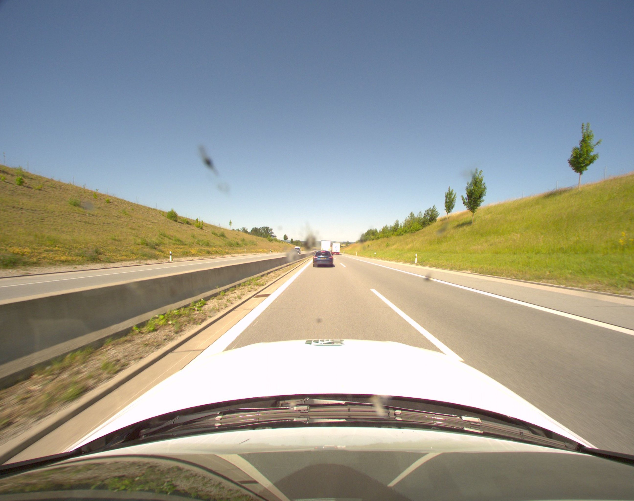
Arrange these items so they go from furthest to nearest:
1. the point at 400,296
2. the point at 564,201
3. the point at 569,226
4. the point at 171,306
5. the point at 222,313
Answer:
the point at 564,201
the point at 569,226
the point at 400,296
the point at 222,313
the point at 171,306

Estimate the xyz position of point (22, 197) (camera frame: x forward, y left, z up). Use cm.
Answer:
(2402, 3029, 518)

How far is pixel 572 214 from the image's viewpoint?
1715 cm

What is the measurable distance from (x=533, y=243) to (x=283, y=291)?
17.4 meters

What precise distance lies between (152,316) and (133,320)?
0.42 metres

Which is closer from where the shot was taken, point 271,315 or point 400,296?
point 271,315

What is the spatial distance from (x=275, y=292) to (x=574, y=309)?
27.5 feet

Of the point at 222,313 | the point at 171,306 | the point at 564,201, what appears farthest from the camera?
the point at 564,201

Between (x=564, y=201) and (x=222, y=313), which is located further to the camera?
(x=564, y=201)

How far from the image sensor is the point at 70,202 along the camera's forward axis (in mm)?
28086

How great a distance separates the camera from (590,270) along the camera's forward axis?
10460mm

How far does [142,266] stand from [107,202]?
1044 inches

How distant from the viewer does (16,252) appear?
15.2 meters

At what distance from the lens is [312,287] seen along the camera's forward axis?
970 cm

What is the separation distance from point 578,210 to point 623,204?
234 cm

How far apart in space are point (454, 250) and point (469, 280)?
14.8m

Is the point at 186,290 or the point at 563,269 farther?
the point at 563,269

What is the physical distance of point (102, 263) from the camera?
1926 centimetres

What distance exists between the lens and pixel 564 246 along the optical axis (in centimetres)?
1332

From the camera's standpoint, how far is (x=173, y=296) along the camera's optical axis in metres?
5.44

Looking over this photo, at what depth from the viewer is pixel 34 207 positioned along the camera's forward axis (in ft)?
75.1

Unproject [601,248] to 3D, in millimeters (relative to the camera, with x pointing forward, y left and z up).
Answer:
(11505, -13590, 44)

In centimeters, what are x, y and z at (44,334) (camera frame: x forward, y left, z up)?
(293, 343, -104)
